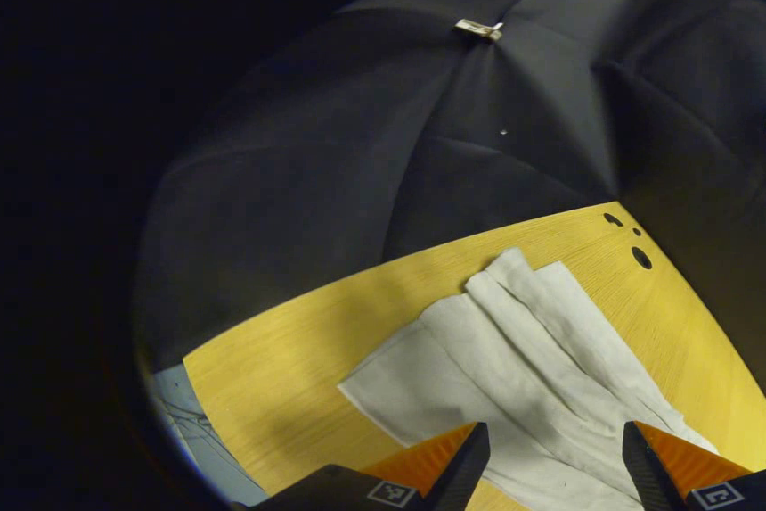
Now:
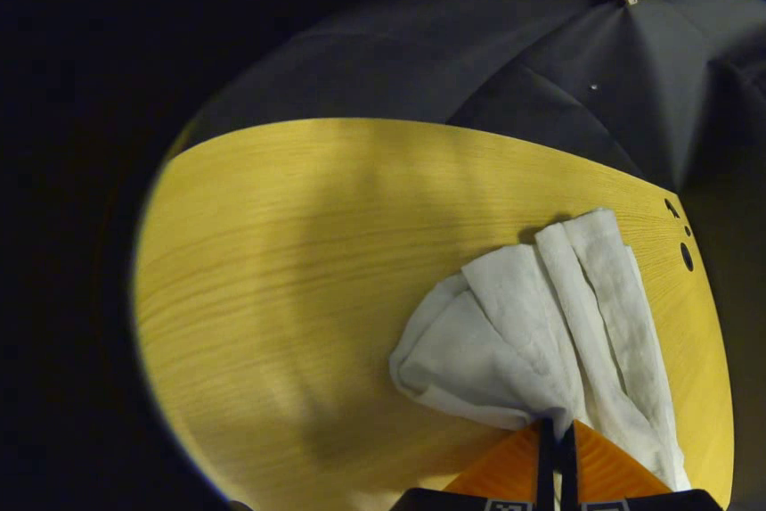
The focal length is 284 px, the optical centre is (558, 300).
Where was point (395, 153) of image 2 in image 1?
[373, 288]
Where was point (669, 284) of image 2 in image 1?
[629, 290]
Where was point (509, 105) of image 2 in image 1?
[438, 178]
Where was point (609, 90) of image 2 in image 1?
[517, 129]
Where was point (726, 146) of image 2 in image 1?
[640, 143]
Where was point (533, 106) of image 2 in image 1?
[460, 170]
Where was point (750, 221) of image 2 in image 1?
[689, 203]
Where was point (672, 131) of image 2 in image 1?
[587, 148]
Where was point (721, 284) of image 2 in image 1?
[689, 266]
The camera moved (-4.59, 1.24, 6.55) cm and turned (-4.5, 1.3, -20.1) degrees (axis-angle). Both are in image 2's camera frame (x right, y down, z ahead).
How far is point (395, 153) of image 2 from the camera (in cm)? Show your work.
Match in image 1: (373, 288)
Lens distortion: too large to triangulate
Estimated depth ≈ 10.9 cm
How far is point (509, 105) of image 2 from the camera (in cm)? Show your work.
Match in image 1: (438, 178)
Lens distortion: too large to triangulate
Estimated depth ≈ 38.9 cm
